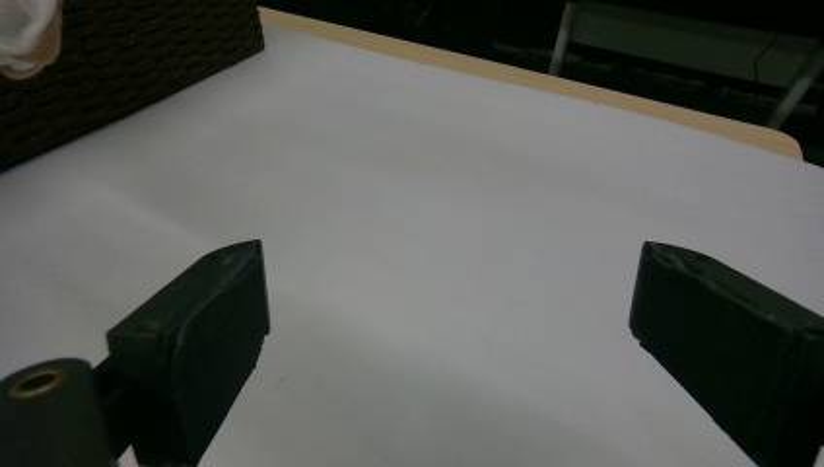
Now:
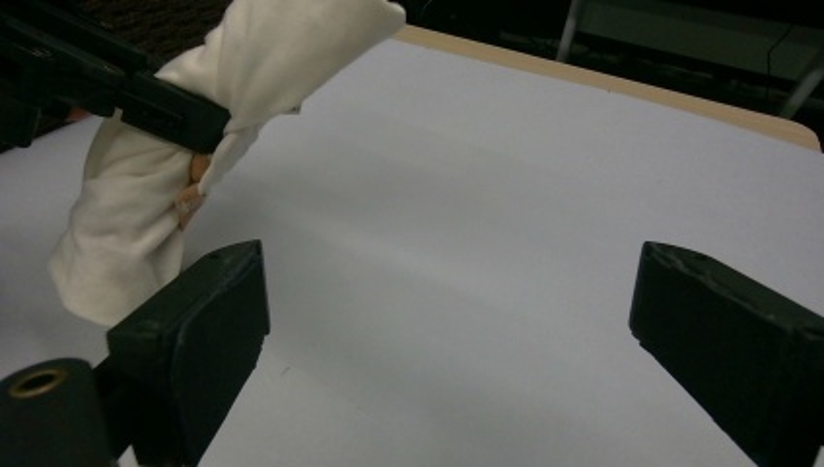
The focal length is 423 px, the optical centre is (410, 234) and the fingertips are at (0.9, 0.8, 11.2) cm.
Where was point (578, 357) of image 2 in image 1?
[572, 360]
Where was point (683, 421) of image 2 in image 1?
[676, 423]
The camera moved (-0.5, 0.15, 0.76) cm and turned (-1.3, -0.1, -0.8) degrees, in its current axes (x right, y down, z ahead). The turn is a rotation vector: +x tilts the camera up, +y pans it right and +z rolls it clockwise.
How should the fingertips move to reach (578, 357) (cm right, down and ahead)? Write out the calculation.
In image 1: (572, 360)
Lens distortion: small
Without the rotation = (572, 360) rotated by (1.3, 0.1, 0.8) degrees = (570, 352)
Disparity in x = 570 - 578 = -8 px, too small to triangulate
Depth ≈ 22.1 cm
Right of the camera = (x - centre x) * depth / focal length = (578 - 410) * 22.1 / 423 = 8.8 cm
Down from the camera = (y - centre y) * depth / focal length = (357 - 234) * 22.1 / 423 = 6.4 cm
From the fingertips = (right, down, depth) - fingertips = (8.8, 6.4, 22.1) - (0.9, 0.8, 11.2) = (7.9, 5.6, 10.9) cm
Between the fingers? no
